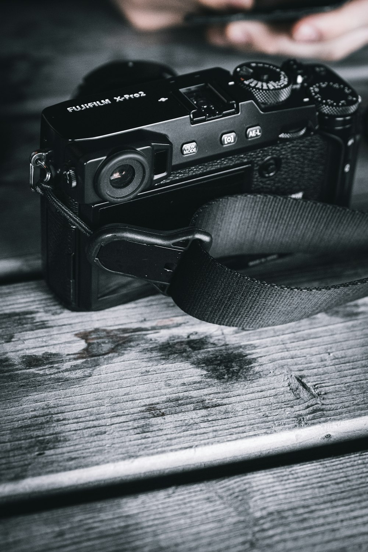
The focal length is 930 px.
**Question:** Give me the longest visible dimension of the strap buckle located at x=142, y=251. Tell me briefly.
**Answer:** I make the strap buckle located at x=142, y=251 about 4.6 cm.

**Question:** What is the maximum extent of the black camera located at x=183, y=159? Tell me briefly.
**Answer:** I'd say 13.0 cm.

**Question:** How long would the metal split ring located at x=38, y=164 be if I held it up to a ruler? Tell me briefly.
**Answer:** Probably 1.5 cm.

